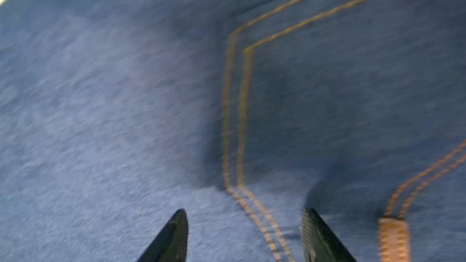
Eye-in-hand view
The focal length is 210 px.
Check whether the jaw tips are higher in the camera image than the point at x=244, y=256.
yes
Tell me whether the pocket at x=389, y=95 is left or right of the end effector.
right
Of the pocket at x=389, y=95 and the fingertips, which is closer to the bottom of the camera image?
the fingertips
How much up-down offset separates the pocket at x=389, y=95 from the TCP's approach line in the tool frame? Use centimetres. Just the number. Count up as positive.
5.6
